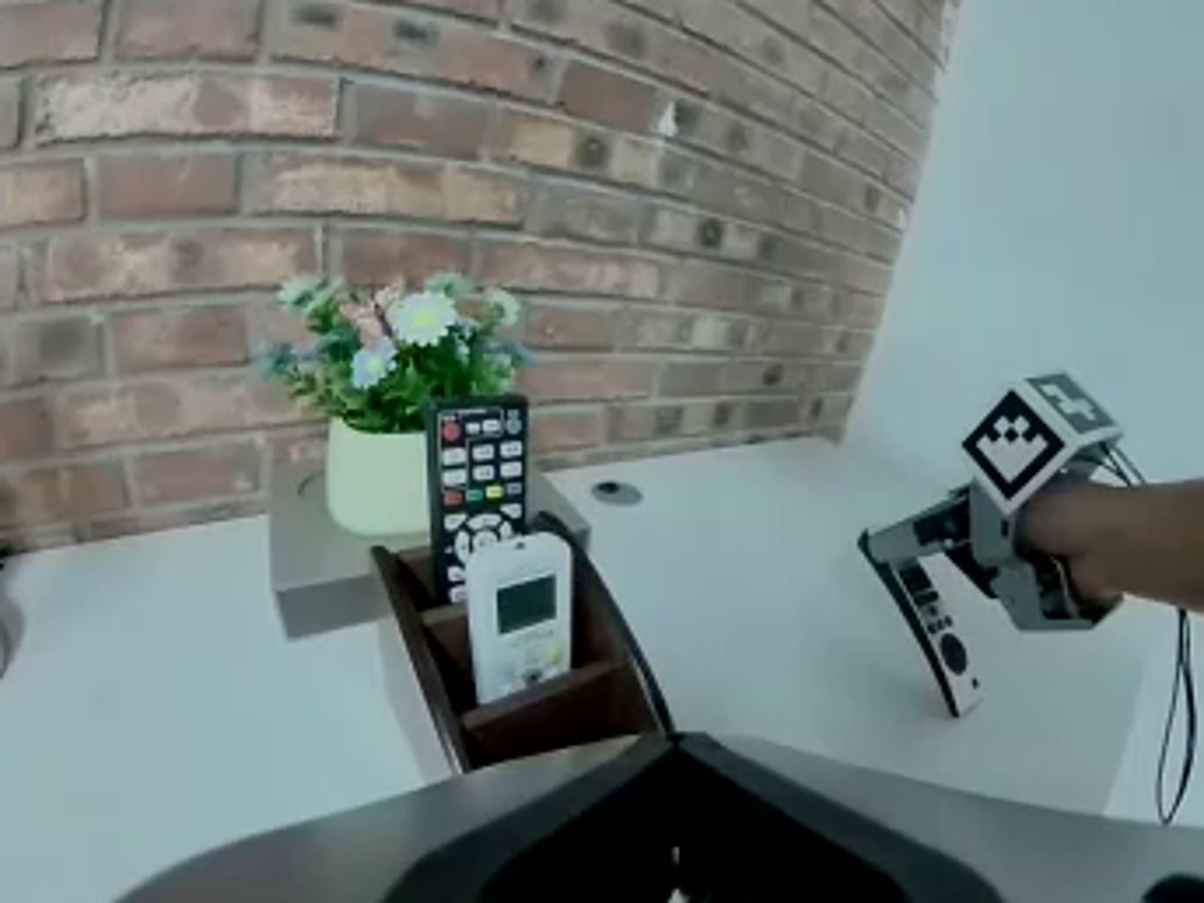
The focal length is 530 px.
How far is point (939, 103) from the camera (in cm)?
72.7
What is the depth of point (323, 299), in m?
0.298
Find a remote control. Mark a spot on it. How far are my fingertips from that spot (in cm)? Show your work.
Where the fingertips would meet: pixel (707, 728), depth: about 11.0 cm
Remote control: pixel (481, 439), depth: about 23.9 cm
Ahead = object depth - fingertip depth = 23.9 - 11.0 = 12.9 cm
Right of the fingertips: about -9.7 cm
Down from the fingertips: about -7.5 cm
Distance = sqrt(ahead^2 + right^2 + down^2) = sqrt(12.9^2 + (-9.7)^2 + (-7.5)^2) = 17.8 cm
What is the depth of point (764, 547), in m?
0.558
